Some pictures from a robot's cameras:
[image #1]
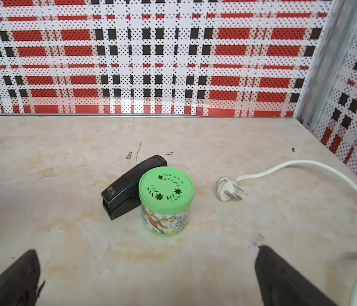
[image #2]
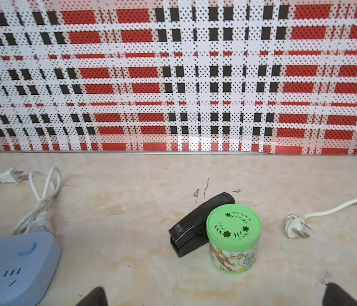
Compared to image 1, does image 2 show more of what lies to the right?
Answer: No
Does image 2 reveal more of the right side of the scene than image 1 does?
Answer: No
